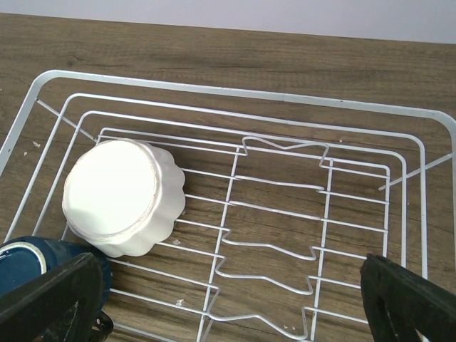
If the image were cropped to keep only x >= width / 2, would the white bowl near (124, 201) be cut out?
Yes.
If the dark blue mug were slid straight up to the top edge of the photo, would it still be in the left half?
Yes.
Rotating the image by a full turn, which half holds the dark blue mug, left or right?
Left.
